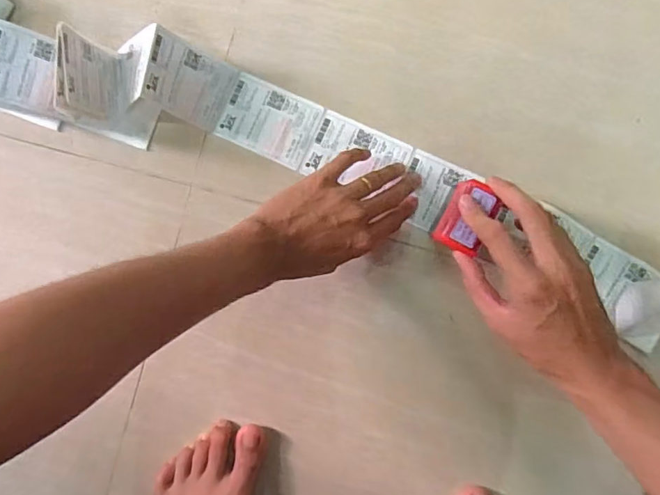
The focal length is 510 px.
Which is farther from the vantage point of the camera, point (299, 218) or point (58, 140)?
point (58, 140)

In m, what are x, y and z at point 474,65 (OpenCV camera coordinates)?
(0.155, -0.198, 0.534)

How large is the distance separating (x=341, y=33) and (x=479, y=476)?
484 mm

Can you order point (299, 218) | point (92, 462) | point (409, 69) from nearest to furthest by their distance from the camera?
point (299, 218) < point (409, 69) < point (92, 462)

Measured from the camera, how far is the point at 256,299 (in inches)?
22.22

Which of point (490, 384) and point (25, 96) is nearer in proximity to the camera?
point (25, 96)

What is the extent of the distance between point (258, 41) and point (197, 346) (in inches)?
13.33

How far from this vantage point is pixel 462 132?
545 millimetres

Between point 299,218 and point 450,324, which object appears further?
point 450,324

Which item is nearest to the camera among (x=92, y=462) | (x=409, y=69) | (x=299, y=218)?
(x=299, y=218)

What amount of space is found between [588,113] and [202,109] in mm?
405

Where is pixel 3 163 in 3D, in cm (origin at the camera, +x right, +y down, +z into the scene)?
(-36.5, -9.5, 54.3)

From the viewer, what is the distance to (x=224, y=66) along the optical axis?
51.8 centimetres

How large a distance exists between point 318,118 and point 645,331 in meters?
0.39

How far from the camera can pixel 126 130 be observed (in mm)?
538

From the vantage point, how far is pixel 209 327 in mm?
568

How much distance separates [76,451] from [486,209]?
19.87 inches

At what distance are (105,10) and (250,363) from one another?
1.373 feet

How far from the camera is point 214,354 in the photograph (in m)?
0.57

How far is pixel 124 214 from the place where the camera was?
548 millimetres

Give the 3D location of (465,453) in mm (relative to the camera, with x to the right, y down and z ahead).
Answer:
(138, 206, 579)

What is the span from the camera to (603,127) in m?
0.53

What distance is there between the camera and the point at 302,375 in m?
0.57
